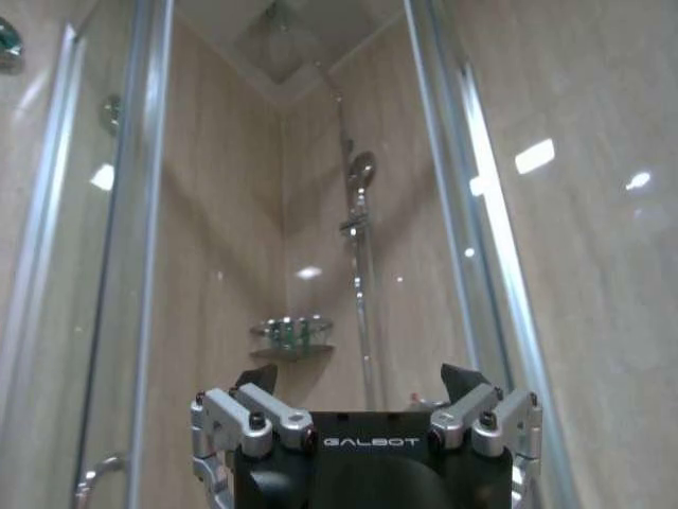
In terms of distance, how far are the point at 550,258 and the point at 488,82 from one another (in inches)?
19.00

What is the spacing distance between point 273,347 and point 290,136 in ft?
2.569

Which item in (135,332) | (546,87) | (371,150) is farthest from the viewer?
(371,150)

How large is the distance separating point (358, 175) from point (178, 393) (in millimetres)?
840

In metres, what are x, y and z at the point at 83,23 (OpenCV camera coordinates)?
(-0.694, -0.474, 0.928)

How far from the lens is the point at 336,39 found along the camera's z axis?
1.431m

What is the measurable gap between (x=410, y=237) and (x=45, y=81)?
1087mm

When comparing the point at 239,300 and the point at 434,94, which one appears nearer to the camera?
the point at 434,94

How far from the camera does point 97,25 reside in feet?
2.977

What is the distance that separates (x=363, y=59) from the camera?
1469 millimetres

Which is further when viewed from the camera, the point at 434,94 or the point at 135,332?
the point at 434,94

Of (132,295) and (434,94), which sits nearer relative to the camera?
(132,295)

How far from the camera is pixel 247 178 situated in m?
1.428

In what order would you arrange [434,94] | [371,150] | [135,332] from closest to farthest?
[135,332] → [434,94] → [371,150]

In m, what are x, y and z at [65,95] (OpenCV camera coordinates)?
(-0.714, -0.316, 0.892)

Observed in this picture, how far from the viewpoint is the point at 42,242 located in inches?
31.41

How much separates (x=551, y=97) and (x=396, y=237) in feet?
1.833

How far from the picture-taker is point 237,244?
4.276 feet

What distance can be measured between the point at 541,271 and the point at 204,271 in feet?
3.368

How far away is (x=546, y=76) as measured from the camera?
102.1cm

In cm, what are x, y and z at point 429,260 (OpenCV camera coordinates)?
(29.3, 0.1, 116.0)

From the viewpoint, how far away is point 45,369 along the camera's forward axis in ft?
2.429

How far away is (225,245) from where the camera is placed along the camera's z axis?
125.5 cm
